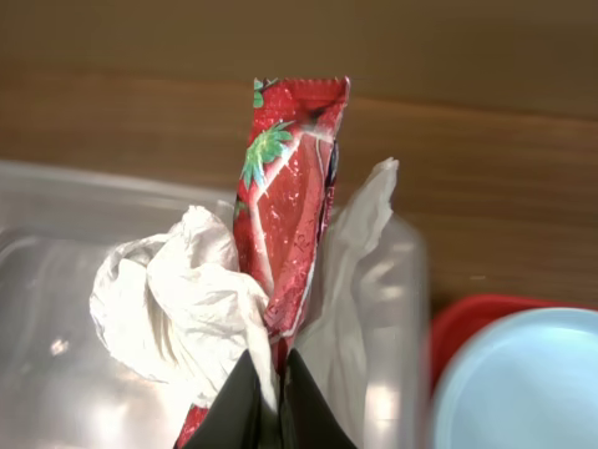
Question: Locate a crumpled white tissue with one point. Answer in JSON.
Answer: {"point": [175, 299]}

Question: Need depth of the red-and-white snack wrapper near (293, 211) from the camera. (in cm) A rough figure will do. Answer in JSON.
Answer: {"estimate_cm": 10}

